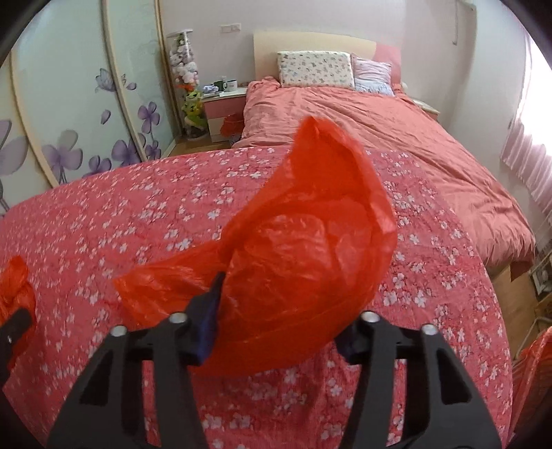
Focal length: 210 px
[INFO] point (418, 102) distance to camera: 1.70 m.
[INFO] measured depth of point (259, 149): 0.28 m.
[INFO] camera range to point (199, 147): 1.89 m.
